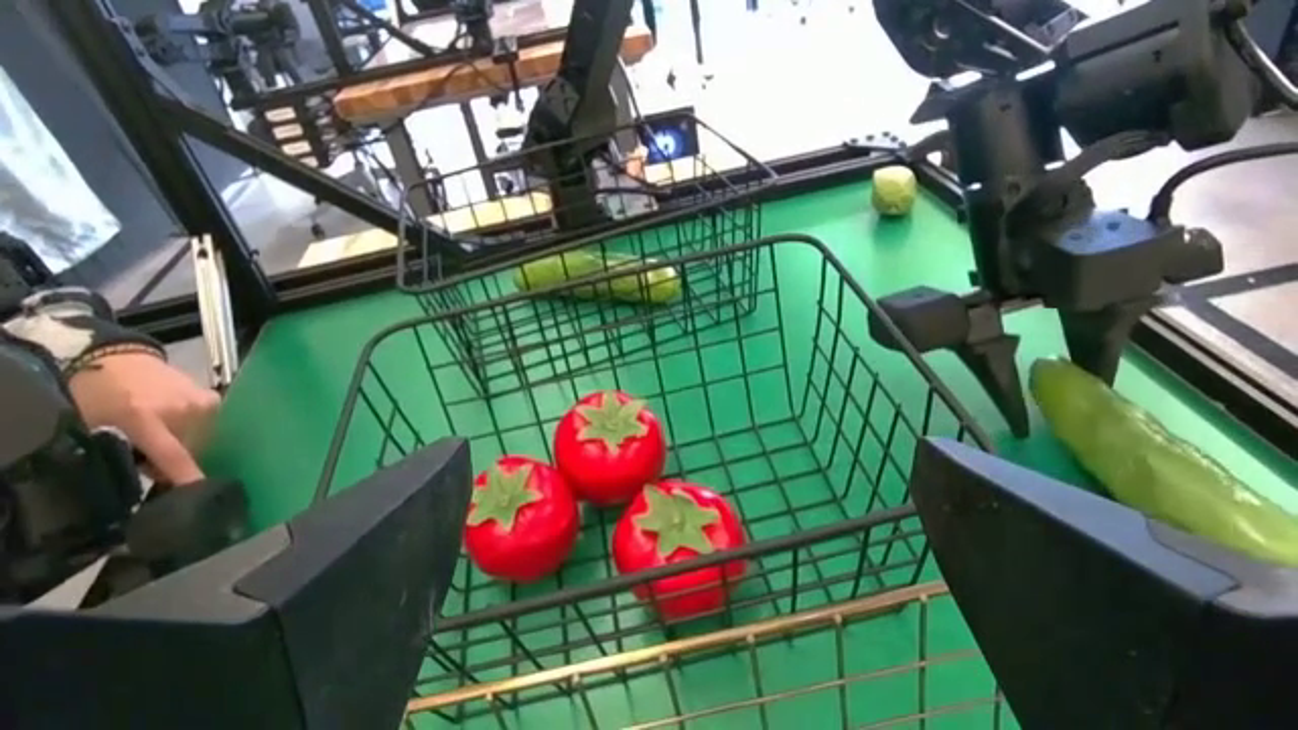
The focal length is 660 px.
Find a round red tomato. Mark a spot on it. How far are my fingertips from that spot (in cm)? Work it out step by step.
Where the fingertips would meet: at (712, 480), depth ~ 10.9 cm
Round red tomato: at (524, 524), depth ~ 34.9 cm
Ahead = object depth - fingertip depth = 34.9 - 10.9 = 24.0 cm
Right of the fingertips ~ -7.6 cm
Down from the fingertips ~ 6.4 cm
Total distance = sqrt(ahead**2 + right**2 + down**2) = sqrt(24.0**2 + (-7.6)**2 + 6.4**2) = 26.0 cm
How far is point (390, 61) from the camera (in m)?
2.337
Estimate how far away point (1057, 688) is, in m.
0.076
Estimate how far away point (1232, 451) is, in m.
0.381
